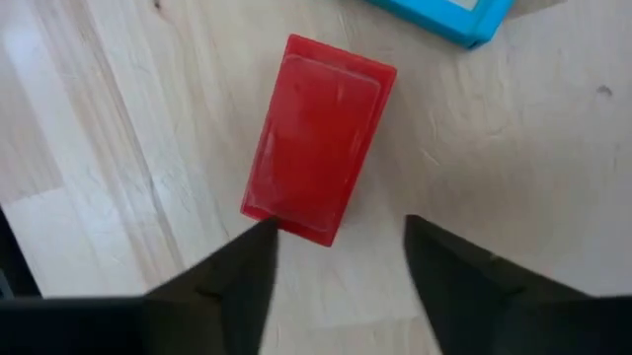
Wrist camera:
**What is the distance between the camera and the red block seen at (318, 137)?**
~9.9 cm

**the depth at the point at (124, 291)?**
~15.5 cm

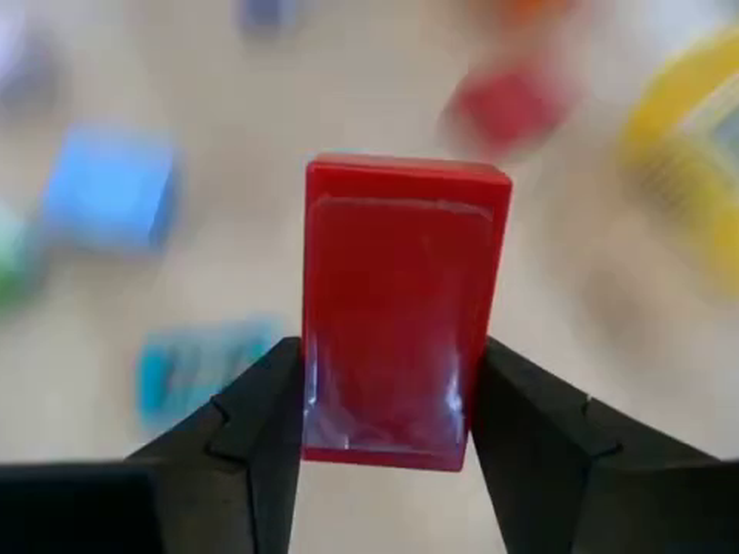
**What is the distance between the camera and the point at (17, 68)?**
~25.8 cm

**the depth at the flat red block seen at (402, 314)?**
~8.9 cm

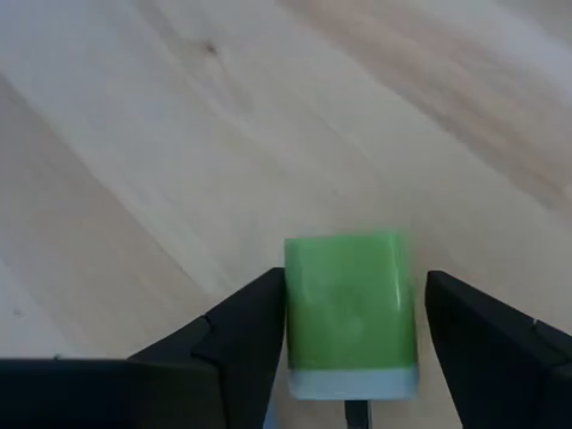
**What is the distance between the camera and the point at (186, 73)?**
~15.0 cm

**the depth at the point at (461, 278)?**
~11.4 cm

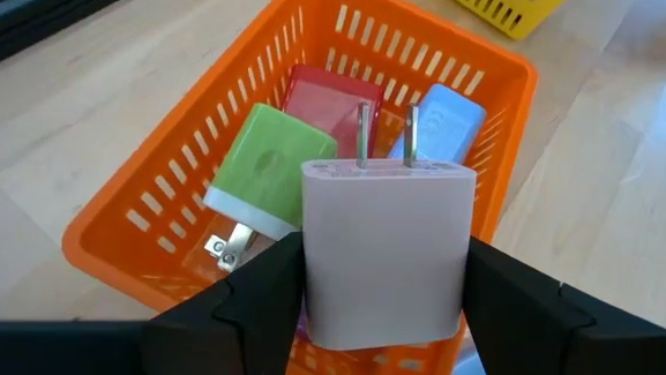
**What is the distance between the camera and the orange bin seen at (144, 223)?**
~13.8 cm

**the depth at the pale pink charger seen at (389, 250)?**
~8.2 cm

